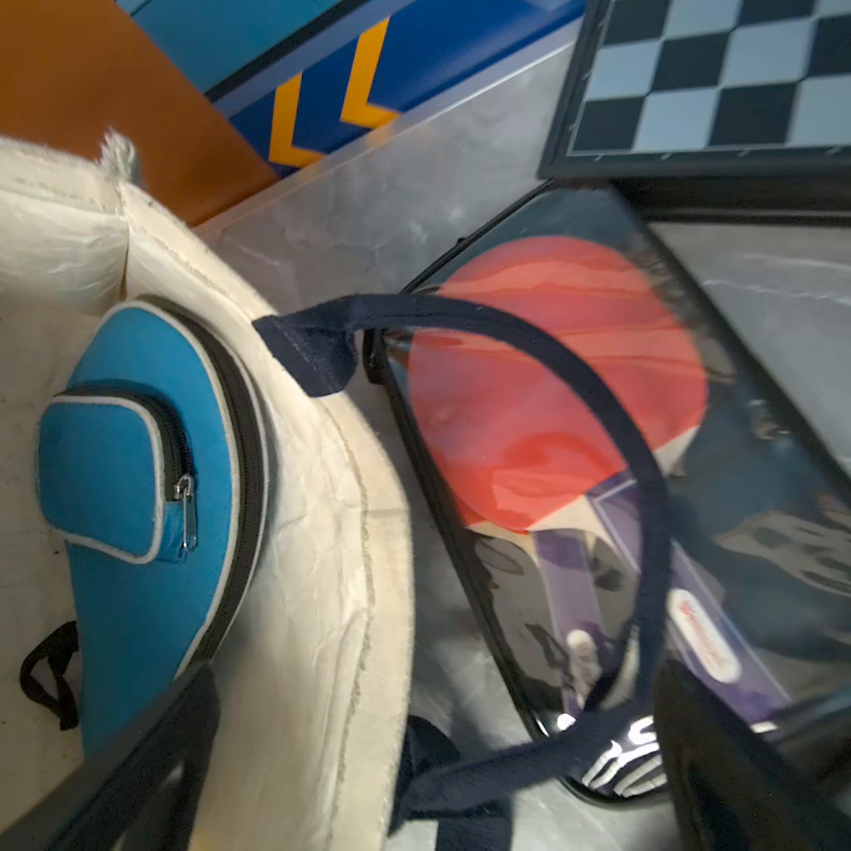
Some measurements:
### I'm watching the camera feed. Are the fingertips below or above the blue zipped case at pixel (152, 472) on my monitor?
below

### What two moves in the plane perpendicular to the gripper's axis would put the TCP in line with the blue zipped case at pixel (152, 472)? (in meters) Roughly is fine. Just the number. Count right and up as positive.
[-0.14, -0.04]

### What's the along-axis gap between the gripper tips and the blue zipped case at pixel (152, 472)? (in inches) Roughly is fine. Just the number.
5

